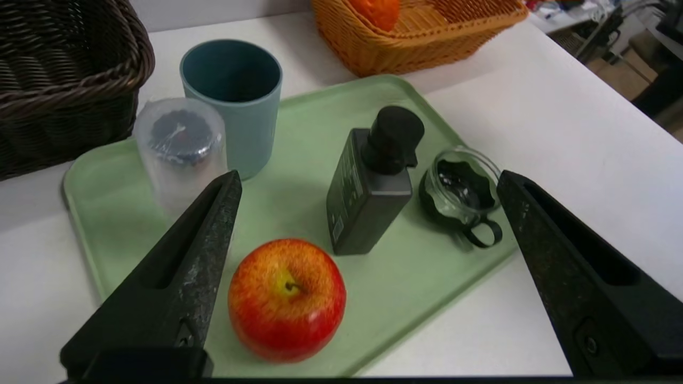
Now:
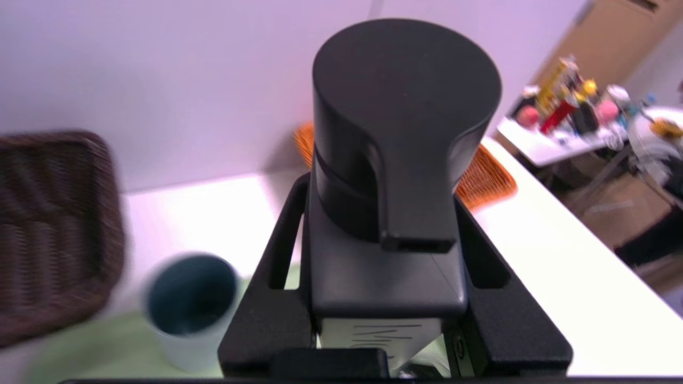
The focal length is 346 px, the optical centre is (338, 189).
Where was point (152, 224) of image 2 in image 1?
hidden
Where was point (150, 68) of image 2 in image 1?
out of view
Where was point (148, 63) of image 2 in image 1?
out of view
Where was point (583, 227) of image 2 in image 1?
[583, 65]
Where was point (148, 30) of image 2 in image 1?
out of view
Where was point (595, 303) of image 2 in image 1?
[598, 125]
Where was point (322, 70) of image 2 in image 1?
moved
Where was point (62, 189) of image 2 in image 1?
[43, 13]
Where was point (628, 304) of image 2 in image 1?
[626, 125]
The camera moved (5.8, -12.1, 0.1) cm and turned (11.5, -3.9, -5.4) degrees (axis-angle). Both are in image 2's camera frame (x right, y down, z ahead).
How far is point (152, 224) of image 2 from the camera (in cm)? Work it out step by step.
In image 1: hidden, so can't triangulate
Depth by eye ≈ 41.7 cm
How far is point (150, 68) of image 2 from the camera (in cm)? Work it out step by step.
In image 1: out of view, so can't triangulate
Depth by eye ≈ 33.6 cm
